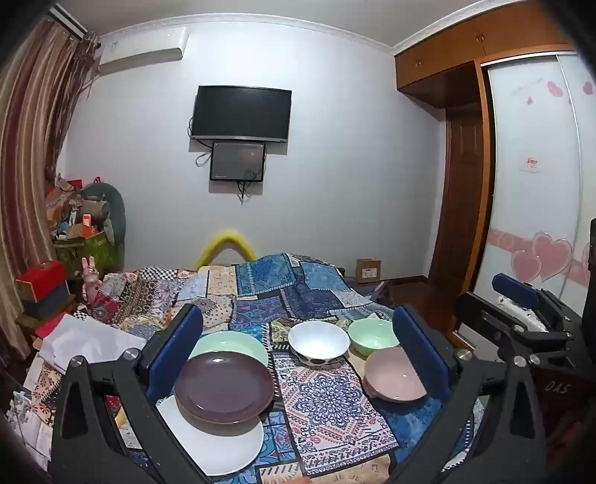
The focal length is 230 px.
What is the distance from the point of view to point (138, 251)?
156.3cm

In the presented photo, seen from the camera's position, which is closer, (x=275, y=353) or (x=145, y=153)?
(x=275, y=353)

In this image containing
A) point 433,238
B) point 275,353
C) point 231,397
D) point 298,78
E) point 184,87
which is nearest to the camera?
point 231,397

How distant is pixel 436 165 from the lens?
2116 millimetres

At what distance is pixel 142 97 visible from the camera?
1266 mm

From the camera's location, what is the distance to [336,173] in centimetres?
184.8

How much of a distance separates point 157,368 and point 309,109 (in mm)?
1955

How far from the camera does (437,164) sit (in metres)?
2.114

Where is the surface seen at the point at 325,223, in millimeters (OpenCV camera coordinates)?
(223, -151, 1935)

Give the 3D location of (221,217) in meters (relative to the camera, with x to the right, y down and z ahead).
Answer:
(-0.602, -0.178, 1.702)

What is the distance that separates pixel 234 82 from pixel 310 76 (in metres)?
0.637

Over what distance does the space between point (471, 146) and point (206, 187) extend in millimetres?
2482

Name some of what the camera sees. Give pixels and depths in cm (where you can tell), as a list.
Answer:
- white plate (219, 443)
- patchwork bed (327, 405): 35.0 cm
- brown plate (224, 385): 36.9 cm

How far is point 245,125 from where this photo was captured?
1507 mm

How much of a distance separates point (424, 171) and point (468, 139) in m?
0.629

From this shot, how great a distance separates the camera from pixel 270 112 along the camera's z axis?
152.7 centimetres

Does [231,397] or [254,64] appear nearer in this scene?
[231,397]

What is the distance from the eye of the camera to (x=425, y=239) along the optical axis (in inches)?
90.68
